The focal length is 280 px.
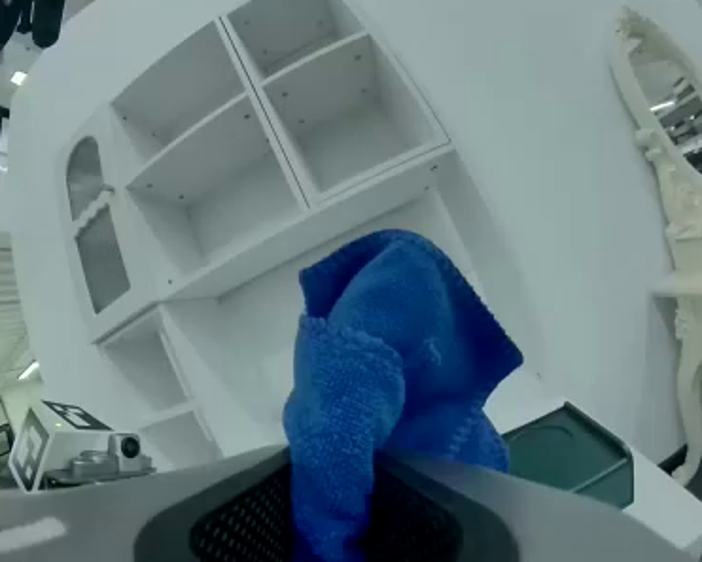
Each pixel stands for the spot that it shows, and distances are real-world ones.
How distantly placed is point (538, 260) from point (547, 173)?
227mm

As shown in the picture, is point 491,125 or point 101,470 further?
point 491,125

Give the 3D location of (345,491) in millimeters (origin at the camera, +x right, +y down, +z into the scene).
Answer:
(-1, 63, 73)

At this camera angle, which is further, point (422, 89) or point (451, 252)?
point (451, 252)

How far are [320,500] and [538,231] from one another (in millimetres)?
770

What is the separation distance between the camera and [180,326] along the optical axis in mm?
619

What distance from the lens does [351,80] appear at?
64.4 cm

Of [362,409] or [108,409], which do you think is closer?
[362,409]

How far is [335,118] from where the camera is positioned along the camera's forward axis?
77.5 centimetres

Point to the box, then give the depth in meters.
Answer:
(578, 451), 0.244 meters

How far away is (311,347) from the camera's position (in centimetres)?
9.2

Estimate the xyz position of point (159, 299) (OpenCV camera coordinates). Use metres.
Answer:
(-0.440, 0.037, 0.583)

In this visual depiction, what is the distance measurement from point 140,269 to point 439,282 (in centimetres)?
70.4

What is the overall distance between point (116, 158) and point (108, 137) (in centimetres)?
8.1

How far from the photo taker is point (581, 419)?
0.929 ft

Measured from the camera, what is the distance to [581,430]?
0.271 metres

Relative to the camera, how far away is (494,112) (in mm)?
616

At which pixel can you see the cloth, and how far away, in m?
(381, 379), 0.085 m

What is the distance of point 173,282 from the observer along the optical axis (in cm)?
65.1
